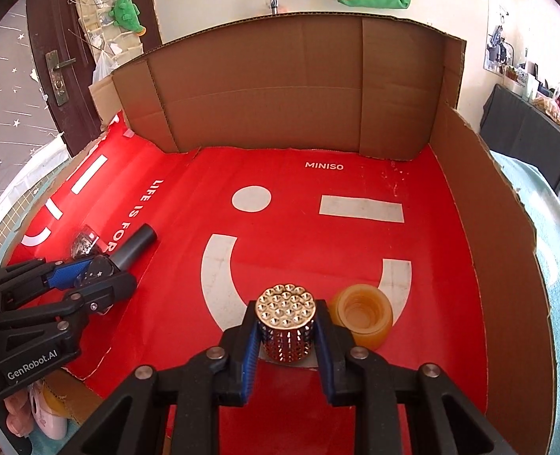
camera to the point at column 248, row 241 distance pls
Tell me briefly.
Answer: Depth: 166 millimetres.
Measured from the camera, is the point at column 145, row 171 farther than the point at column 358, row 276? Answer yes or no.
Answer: yes
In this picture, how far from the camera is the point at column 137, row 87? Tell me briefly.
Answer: Depth: 212 millimetres.
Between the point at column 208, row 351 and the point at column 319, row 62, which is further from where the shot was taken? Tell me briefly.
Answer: The point at column 319, row 62.
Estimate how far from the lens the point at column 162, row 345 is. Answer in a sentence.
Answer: It's 119 millimetres away.
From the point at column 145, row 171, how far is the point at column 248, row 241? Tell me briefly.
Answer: Around 183 millimetres, point to point.
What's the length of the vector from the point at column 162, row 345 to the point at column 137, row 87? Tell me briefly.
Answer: Roughly 271 millimetres in a straight line.
